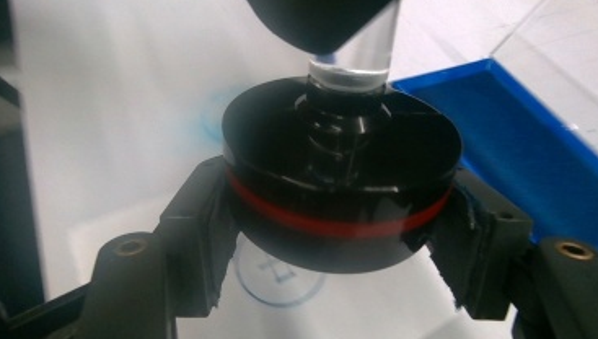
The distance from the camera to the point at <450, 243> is 8.2 cm.
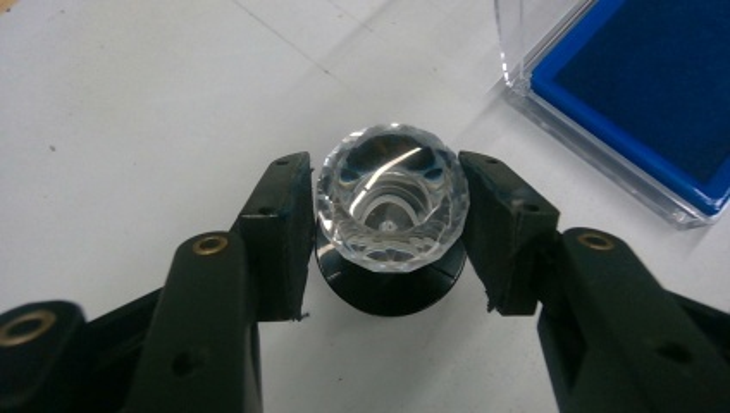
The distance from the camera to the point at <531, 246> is 8.0 cm.
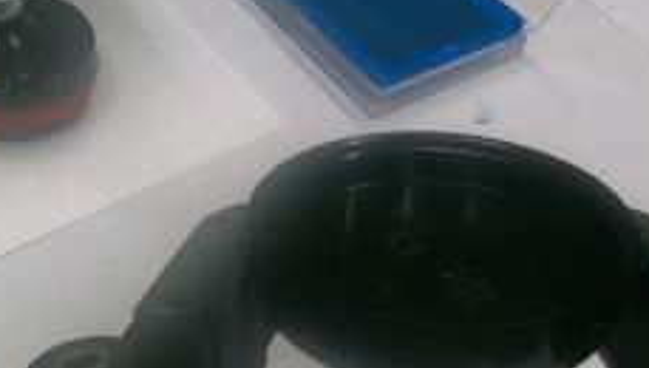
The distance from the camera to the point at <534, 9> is 30.1 cm.
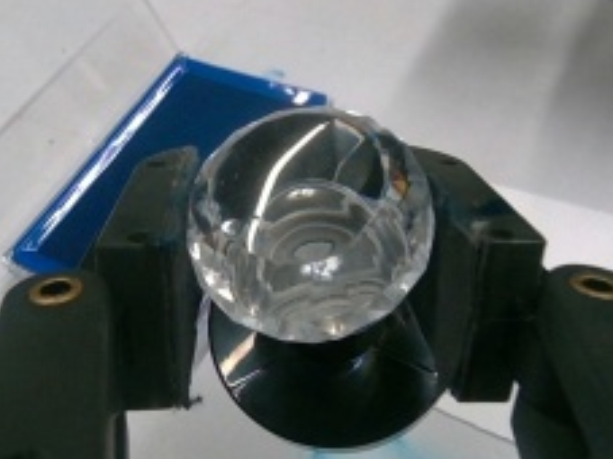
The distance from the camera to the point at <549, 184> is 25.5 cm.
